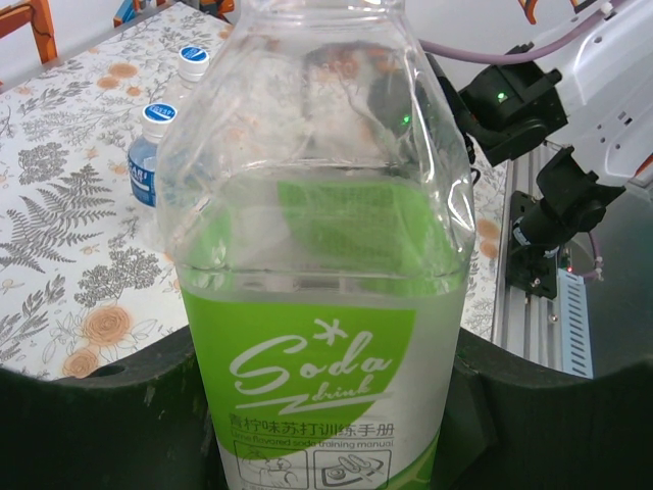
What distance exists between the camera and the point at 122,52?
25.30 inches

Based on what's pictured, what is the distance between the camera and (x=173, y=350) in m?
0.088

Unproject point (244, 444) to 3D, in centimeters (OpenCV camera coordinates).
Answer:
(-1.5, 3.8, 7.6)

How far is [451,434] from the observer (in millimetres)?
82

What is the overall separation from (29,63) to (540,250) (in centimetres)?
79.6

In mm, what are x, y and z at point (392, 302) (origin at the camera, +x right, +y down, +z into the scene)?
(11, 9, 62)

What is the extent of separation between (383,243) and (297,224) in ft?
0.044

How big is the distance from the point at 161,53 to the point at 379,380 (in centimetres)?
74.7

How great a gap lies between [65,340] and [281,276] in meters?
0.386

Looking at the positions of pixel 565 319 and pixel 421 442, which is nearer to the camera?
pixel 421 442

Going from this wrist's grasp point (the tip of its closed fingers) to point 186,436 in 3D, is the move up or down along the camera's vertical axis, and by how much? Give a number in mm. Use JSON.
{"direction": "down", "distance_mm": 20}

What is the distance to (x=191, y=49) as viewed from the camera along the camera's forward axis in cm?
40.4

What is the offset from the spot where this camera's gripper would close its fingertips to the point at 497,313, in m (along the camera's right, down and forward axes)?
(0.219, 0.067, 0.352)

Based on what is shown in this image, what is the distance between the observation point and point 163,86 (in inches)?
24.19

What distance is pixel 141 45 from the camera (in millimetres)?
667

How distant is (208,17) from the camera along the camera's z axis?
2.544 feet

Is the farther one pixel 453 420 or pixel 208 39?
pixel 208 39

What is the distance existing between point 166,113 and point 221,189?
317 millimetres

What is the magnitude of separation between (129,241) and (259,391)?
422 mm

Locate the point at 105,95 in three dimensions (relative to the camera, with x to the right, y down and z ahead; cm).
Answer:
(-31.4, -21.7, 57.2)

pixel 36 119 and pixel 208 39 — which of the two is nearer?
pixel 36 119

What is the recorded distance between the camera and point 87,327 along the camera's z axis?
373mm

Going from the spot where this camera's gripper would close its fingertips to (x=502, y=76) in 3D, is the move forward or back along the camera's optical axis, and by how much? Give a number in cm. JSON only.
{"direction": "forward", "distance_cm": 20.4}

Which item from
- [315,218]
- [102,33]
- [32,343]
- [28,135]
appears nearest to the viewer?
[315,218]

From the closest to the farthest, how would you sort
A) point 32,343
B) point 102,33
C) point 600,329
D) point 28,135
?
point 32,343, point 28,135, point 600,329, point 102,33

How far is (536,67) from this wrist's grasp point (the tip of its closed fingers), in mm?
312

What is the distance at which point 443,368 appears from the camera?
0.232ft
